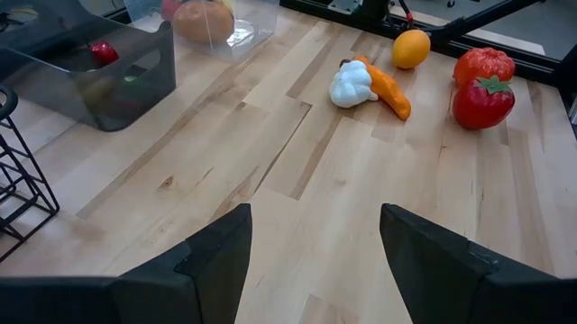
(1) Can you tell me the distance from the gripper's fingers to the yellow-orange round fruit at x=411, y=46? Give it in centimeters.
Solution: 44.8 centimeters
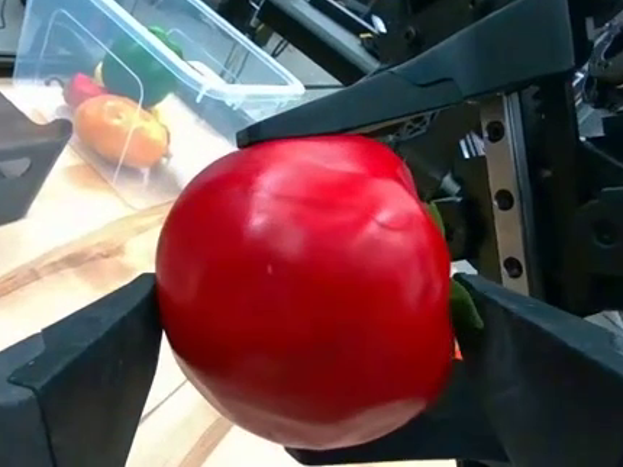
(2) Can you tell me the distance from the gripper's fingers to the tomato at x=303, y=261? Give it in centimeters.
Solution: 3.3 centimeters
